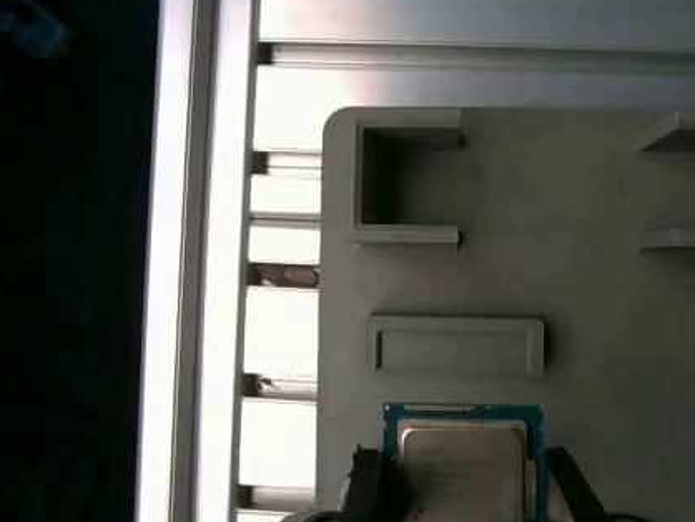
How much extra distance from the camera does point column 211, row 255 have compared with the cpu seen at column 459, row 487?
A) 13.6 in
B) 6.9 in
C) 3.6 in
C
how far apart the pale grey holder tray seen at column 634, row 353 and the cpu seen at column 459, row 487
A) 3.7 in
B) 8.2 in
A
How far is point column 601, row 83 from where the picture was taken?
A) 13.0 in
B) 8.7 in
B
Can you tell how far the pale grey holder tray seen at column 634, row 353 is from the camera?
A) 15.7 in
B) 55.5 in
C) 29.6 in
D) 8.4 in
D
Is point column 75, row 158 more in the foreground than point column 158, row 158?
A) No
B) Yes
A
